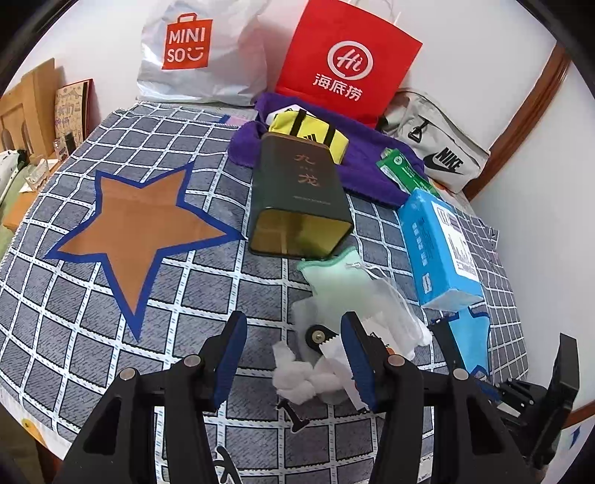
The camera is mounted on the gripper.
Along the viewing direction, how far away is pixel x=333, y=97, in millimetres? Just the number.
364
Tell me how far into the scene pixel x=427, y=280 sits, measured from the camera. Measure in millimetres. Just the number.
233
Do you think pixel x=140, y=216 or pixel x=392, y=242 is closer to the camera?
pixel x=140, y=216
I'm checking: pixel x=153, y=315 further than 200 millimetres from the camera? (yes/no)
No.
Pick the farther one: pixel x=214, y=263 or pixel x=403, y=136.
pixel x=403, y=136
